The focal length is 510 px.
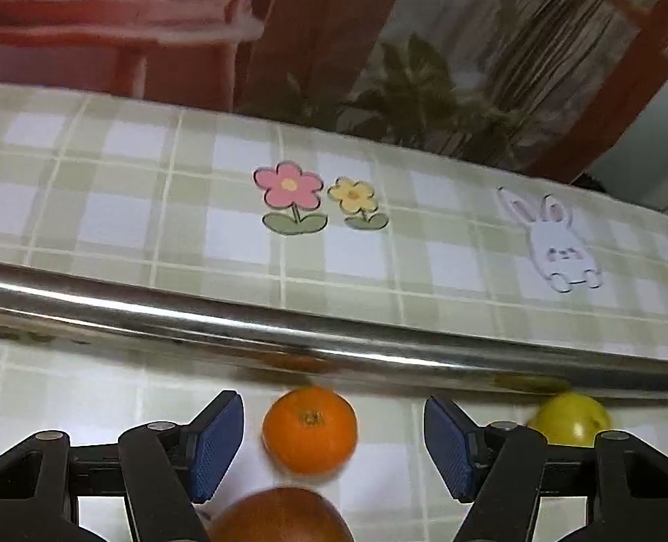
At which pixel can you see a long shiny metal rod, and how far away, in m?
(272, 328), 0.217 m

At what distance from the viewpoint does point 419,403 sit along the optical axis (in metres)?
0.251

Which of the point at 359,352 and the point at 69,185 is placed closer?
the point at 359,352

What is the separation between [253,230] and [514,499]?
22.2 cm

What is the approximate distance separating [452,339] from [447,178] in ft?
0.494

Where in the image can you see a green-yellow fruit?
(571,418)

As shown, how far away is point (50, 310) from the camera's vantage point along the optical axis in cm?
19.2

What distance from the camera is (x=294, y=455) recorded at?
19.6 cm

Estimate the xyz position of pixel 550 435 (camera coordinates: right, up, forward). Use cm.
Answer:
(10.9, -8.2, 23.1)

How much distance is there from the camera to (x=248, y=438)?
21.4 cm

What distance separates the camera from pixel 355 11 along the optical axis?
44.3cm

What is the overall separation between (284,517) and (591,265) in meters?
0.309

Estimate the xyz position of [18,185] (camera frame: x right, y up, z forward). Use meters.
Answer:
(-0.171, 0.047, 0.237)

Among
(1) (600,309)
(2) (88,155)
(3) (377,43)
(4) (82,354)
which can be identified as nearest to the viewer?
(4) (82,354)

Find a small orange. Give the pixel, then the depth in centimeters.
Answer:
(309, 429), 19.6 centimeters

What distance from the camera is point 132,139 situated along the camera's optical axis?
28.0 cm

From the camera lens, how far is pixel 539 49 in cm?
49.0

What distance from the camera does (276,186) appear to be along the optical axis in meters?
0.295

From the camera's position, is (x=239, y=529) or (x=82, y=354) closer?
(x=239, y=529)

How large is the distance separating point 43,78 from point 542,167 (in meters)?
0.611

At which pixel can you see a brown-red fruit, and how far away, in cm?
(281, 519), 14.8 cm
